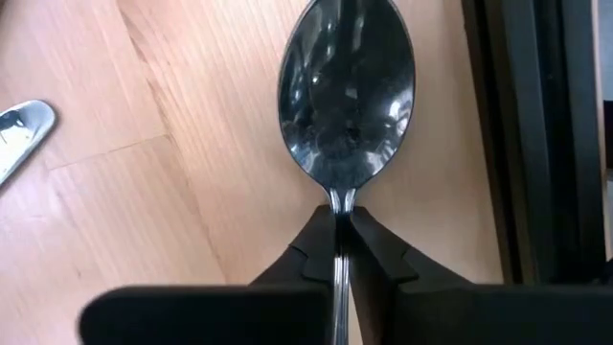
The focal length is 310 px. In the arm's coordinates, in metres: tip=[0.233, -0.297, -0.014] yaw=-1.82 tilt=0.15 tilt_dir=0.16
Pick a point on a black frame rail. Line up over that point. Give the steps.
Black frame rail: at (541, 134)
Where the gripper would land: (334, 225)
Gap right in the picture ≈ 0.053 m
Gap up in the picture ≈ 0.034 m
Picture right, in the arm's axes = (cos(yaw), sin(yaw)) = (cos(-1.82), sin(-1.82)) = (-0.247, -0.969)
Picture up, in the arm's axes = (-sin(yaw), cos(yaw)) = (0.969, -0.247)
Move = gap right × picture right + gap up × picture up = 0.053 × (-0.247, -0.969) + 0.034 × (0.969, -0.247) = (0.020, -0.060) m
Goal = tip + move = (0.233, -0.297) + (0.020, -0.060) = (0.253, -0.357) m
Distance to move = √(0.020² + (-0.060)²) = 0.063 m
Already lined up (within 0.02 m)? 0.063 ≥ 0.02, so no
